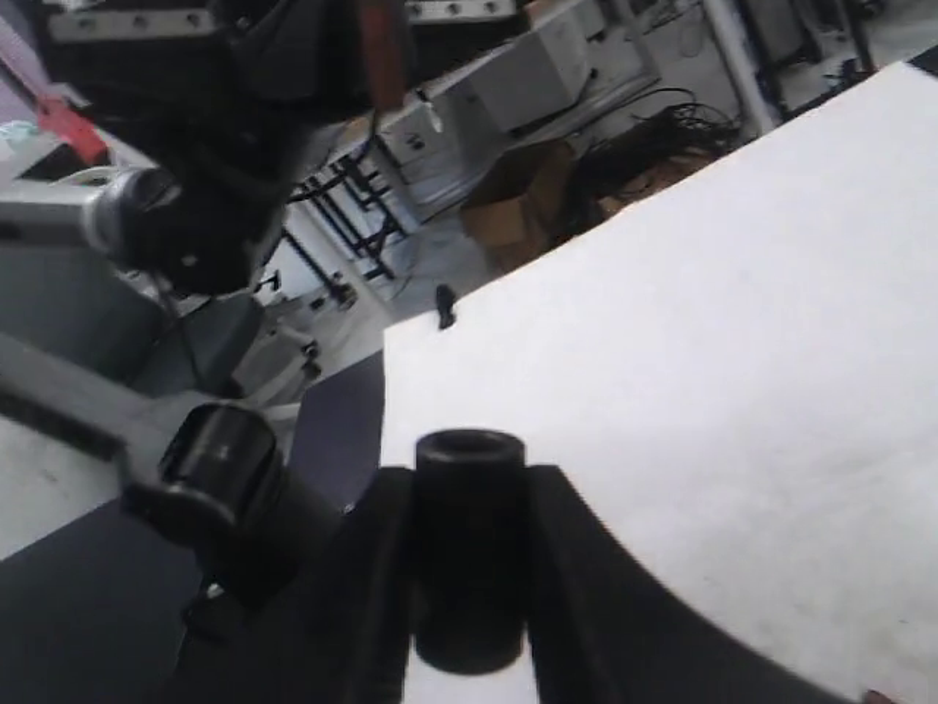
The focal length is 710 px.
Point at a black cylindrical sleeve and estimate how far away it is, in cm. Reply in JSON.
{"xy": [469, 566], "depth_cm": 10.3}
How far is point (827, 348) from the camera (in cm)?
47.8
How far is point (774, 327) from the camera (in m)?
0.517
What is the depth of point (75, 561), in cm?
87.0
